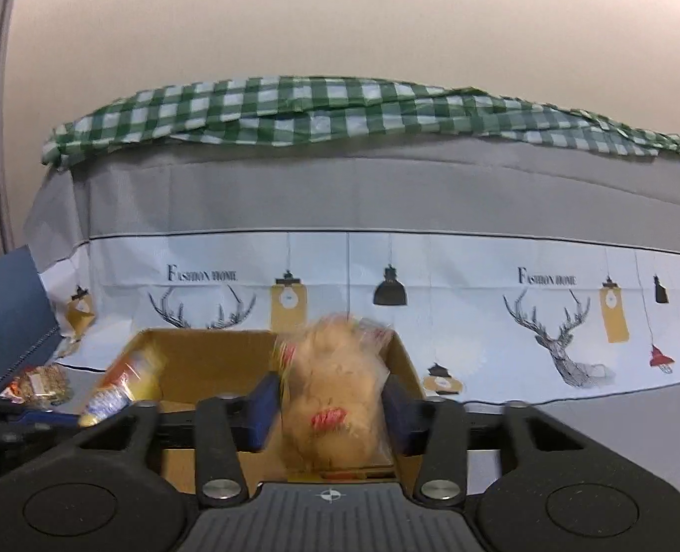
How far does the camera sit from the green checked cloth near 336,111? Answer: Around 589mm.
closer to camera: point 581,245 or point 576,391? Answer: Looks like point 576,391.
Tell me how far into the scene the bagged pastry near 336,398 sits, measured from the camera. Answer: I'd estimate 120mm.
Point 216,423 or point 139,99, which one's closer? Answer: Point 216,423 is the nearer one.
